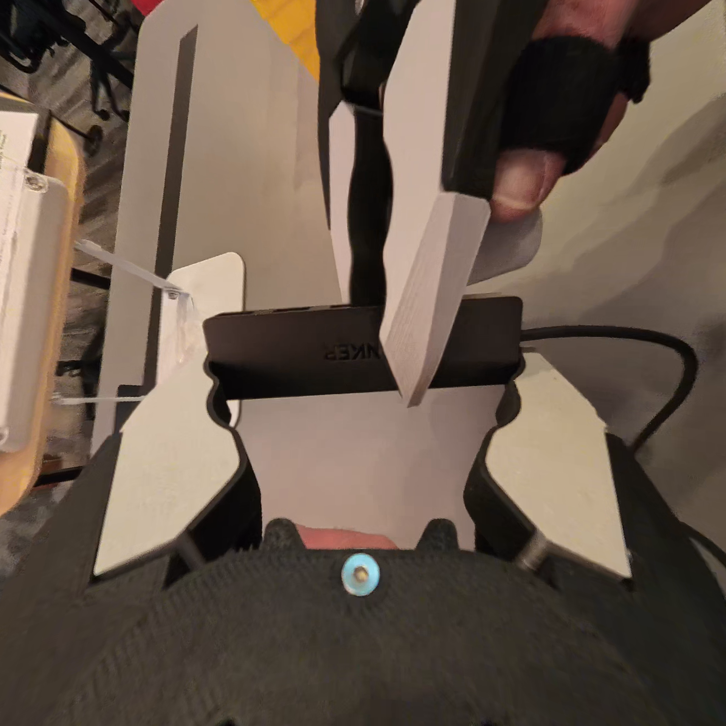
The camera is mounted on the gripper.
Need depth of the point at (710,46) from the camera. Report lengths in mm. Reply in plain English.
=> The distance between the lens and the point at (710,46) is 190 millimeters.
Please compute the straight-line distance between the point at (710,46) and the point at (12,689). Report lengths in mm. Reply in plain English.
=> The vector from the point at (710,46) to the point at (12,689) has a length of 387 millimeters.
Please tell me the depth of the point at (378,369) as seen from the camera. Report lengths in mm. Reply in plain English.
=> Seen from the camera, the point at (378,369) lies at a depth of 106 millimeters.
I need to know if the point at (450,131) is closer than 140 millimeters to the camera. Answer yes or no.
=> yes
